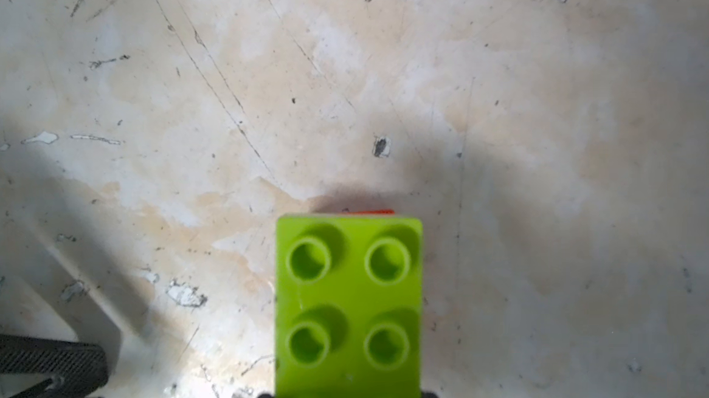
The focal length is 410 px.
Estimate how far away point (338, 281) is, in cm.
8.6
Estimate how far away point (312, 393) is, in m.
0.084
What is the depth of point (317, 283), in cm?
8.6
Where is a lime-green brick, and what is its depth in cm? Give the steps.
Position in the image: (346, 259)
Opposite edges: (276, 374), (419, 376)
Span in pixels = sqrt((419 - 276)^2 + (376 - 374)^2) = 143 px
Real span ≈ 3.0 cm
Distance from the camera = focal length * real span / span in pixels = 410 * 3.0 / 143 = 8.6 cm
